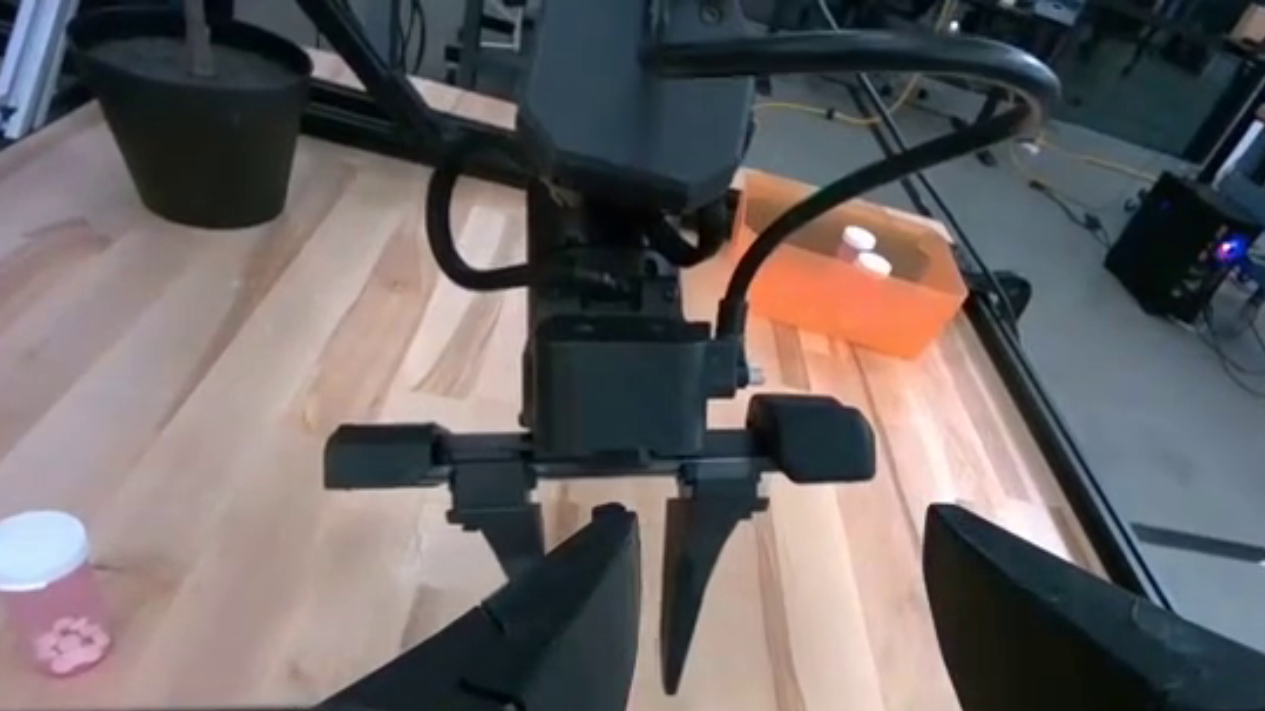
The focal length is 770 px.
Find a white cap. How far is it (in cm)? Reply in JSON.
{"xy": [36, 547], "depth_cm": 23.6}
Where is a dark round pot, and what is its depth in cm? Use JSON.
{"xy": [203, 130], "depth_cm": 43.1}
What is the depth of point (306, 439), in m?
0.377
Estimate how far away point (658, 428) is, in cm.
21.6
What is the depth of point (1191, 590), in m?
1.882
